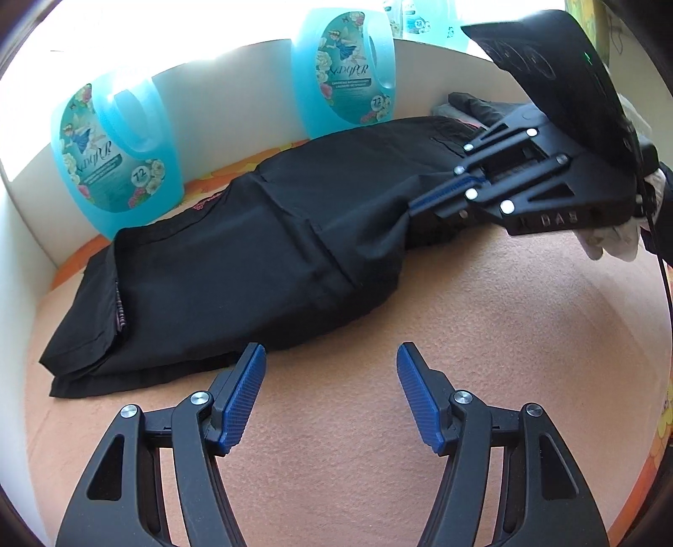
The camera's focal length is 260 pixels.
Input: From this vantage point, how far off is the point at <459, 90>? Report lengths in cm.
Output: The point at <459, 90> sits about 39cm away.
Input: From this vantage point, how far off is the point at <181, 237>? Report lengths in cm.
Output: About 22cm from the camera.
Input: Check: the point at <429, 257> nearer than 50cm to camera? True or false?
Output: True
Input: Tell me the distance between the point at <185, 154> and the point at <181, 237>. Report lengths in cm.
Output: Straight line: 17cm.
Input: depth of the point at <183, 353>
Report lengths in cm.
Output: Close to 14cm.
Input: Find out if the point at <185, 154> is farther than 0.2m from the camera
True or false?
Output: True
